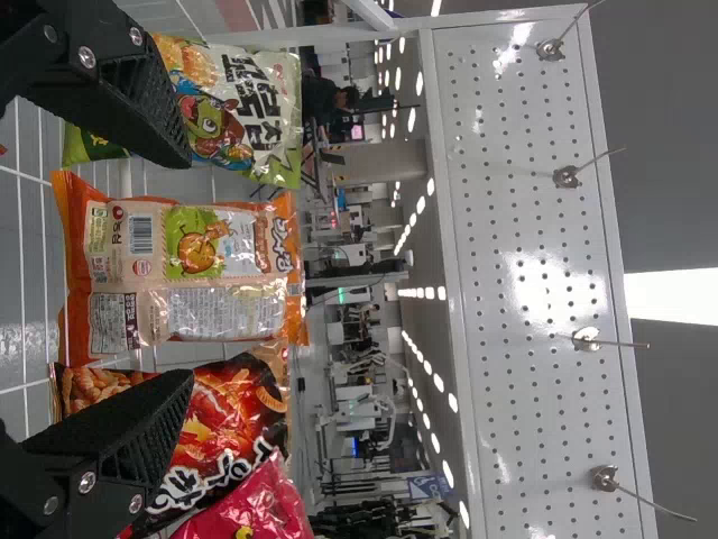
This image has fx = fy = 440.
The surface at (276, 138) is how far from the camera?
It's roughly 47 cm from the lens.
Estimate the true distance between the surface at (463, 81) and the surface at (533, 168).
roughly 12 cm
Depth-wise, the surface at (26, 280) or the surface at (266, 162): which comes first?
The surface at (26, 280) is closer.
